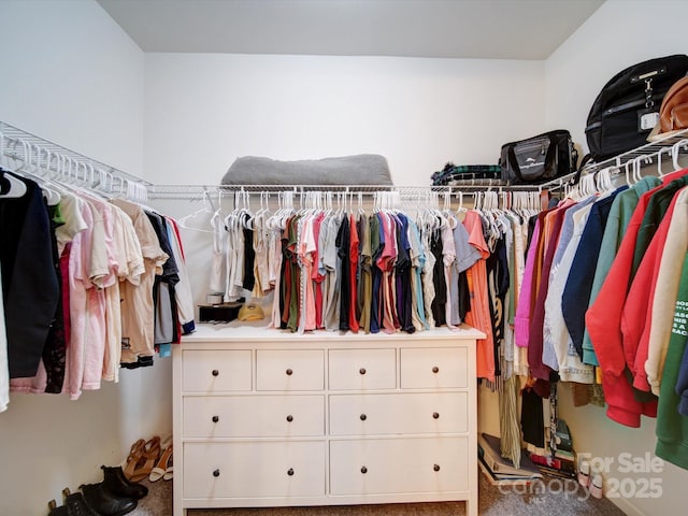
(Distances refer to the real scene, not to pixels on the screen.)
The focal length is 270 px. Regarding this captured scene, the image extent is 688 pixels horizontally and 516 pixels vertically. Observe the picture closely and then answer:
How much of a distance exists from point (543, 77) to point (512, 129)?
45 cm

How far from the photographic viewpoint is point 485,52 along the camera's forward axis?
76.4 inches

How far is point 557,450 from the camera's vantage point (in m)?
1.72

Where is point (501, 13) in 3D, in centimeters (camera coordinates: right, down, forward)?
(95, -148, 162)

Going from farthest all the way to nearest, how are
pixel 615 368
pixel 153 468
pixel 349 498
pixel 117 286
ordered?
pixel 153 468
pixel 349 498
pixel 117 286
pixel 615 368

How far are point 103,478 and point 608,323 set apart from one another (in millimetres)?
2613

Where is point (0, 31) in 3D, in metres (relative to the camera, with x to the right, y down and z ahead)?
(-1.49, -0.98, 1.16)

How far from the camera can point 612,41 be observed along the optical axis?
153 centimetres

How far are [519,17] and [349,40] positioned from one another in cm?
106

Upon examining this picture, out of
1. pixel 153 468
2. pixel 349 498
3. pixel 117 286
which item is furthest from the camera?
pixel 153 468

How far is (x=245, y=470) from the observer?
4.64 feet

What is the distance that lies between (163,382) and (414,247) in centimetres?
198

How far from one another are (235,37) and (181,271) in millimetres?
1599

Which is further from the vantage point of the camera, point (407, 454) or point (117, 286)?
point (407, 454)

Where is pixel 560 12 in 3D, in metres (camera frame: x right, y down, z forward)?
(1.30, -1.48, 1.61)

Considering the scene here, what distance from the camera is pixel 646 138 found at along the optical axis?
120 centimetres

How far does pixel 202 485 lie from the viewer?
1.40 m

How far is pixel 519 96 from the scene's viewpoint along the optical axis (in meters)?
2.02

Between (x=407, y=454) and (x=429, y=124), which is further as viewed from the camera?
(x=429, y=124)

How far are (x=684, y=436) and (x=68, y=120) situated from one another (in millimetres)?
2795

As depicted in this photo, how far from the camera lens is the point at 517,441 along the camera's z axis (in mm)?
1659

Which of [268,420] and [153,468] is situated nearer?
[268,420]

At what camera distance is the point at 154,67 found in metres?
1.94
